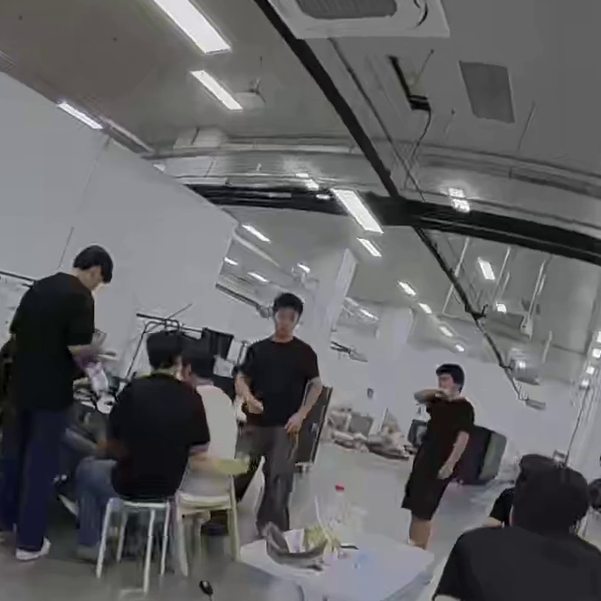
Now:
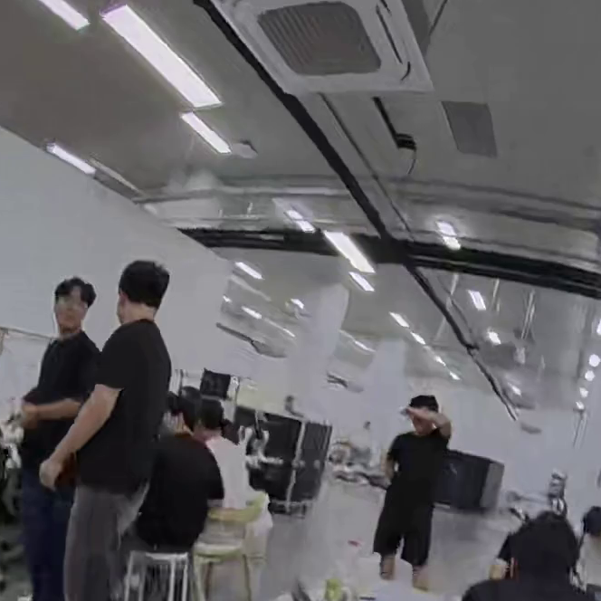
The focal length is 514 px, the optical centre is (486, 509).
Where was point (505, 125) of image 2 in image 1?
[523, 89]
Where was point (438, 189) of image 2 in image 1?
[452, 153]
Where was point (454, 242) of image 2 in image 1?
[465, 205]
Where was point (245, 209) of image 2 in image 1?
[253, 167]
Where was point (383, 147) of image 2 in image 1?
[397, 108]
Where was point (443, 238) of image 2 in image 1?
[453, 201]
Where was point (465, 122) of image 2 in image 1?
[482, 85]
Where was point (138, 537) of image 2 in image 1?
[116, 485]
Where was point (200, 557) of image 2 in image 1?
[182, 508]
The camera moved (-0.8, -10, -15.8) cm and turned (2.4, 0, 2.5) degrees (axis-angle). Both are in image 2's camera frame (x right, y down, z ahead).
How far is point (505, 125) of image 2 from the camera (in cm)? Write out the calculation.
In image 1: (523, 89)
Lens distortion: too large to triangulate
Depth ≈ 491.2 cm
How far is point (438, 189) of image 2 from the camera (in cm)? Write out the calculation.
In image 1: (452, 153)
Lens distortion: too large to triangulate
Depth ≈ 634.9 cm
